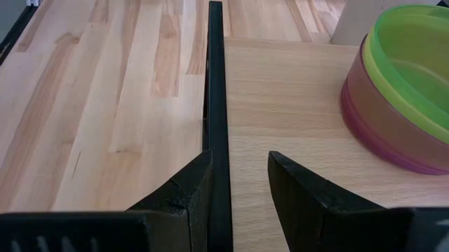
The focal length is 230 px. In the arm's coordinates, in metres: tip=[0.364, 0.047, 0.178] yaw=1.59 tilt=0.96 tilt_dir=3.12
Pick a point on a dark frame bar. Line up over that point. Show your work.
Dark frame bar: at (213, 84)
Where the gripper would land: (237, 190)
Offset right in the picture ≈ -0.017 m
Offset up in the picture ≈ 0.055 m
Picture right, in the arm's axes = (cos(yaw), sin(yaw)) = (cos(1.59), sin(1.59)) = (-0.019, 1.000)
Picture up, in the arm's axes = (-sin(yaw), cos(yaw)) = (-1.000, -0.019)
Move = offset right × picture right + offset up × picture up = -0.017 × (-0.019, 1.000) + 0.055 × (-1.000, -0.019) = (-0.055, -0.018) m
Goal = tip + move = (0.364, 0.047) + (-0.055, -0.018) = (0.309, 0.029) m
Length of the move = √((-0.055)² + (-0.018)²) = 0.058 m
Already lined up (within 0.02 m)? 0.058 ≥ 0.02, so no
